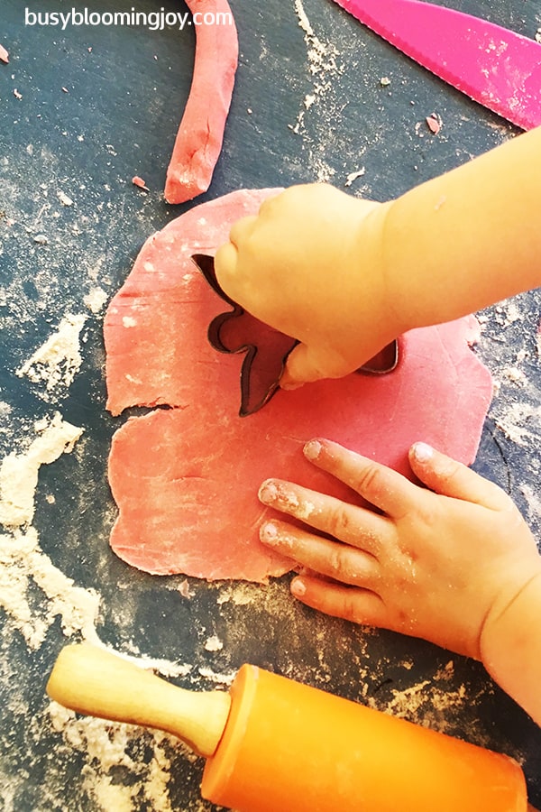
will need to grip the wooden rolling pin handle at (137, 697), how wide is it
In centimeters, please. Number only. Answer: 1.8
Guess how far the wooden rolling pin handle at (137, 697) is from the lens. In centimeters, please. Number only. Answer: 32.8
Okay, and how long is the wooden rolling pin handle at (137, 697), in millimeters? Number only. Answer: 59
